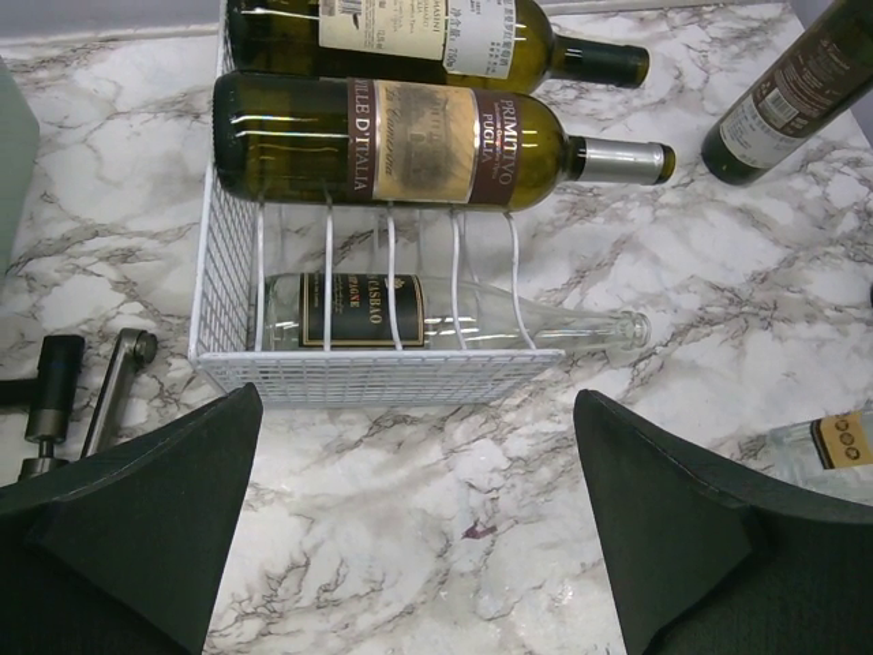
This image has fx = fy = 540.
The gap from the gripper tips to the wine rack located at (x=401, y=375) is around 17 cm.
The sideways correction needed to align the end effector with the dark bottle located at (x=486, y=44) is 4 cm to the right.
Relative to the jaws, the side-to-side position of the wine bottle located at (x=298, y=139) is 7 cm to the left.
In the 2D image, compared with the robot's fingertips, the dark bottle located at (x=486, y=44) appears higher.
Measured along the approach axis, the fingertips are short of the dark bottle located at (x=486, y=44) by 28 cm.
